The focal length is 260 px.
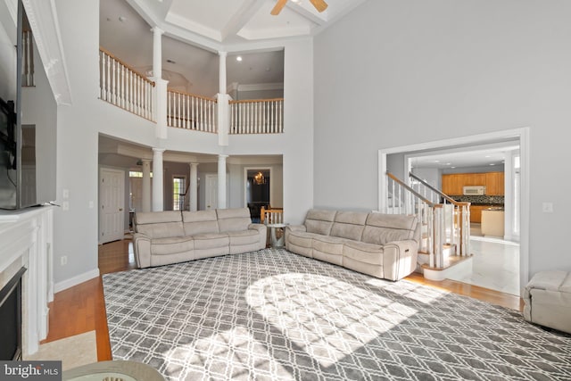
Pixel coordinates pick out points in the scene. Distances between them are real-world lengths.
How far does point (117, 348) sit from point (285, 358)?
4.62ft

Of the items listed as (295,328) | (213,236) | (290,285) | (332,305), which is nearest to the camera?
(295,328)

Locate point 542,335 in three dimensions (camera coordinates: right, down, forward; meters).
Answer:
(2.37, 1.33, 2.36)

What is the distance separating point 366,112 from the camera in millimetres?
5262

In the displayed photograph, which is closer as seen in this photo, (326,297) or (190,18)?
(326,297)

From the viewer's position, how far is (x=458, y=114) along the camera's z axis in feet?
12.6

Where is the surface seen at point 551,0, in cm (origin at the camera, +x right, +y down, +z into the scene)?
(310, -221, 297)

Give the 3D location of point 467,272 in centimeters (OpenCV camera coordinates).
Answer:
(314, 141, 439)

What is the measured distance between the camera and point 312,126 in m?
6.52

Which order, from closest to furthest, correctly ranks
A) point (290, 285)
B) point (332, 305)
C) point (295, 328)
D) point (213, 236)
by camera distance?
point (295, 328) → point (332, 305) → point (290, 285) → point (213, 236)

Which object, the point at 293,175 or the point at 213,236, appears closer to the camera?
the point at 213,236

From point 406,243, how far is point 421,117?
6.96ft

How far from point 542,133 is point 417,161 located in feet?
16.4

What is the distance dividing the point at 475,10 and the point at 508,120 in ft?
5.48

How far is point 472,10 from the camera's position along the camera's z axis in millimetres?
3637

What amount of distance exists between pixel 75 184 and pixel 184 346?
3.13 m

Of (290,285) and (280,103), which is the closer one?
(290,285)

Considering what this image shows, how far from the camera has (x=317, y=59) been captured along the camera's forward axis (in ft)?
21.0

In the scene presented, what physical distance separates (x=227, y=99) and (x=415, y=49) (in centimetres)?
440

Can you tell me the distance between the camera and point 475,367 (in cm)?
192

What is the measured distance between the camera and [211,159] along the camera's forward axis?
8.27 metres

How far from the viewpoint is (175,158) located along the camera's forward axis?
7.92 m

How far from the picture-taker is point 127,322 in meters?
2.55
